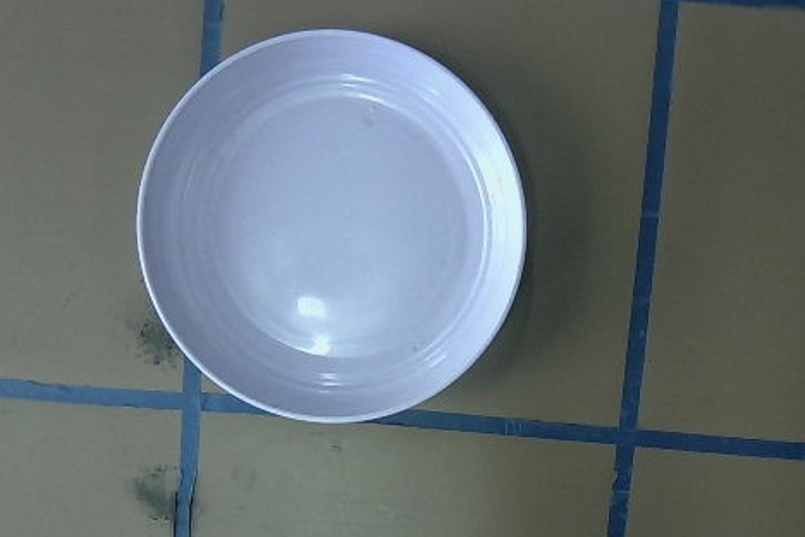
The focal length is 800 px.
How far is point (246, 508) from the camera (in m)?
0.44
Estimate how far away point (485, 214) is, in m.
0.42
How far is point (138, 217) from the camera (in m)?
0.41
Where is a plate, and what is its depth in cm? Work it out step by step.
Position in the image: (332, 216)
Opposite edges: (331, 30), (331, 420)
Apparent size = 420 - 30 = 390 px
Physical size ≈ 19.9 cm
Depth = focal length · physical size / apparent size = 800 · 19.9 / 390 = 40.8 cm
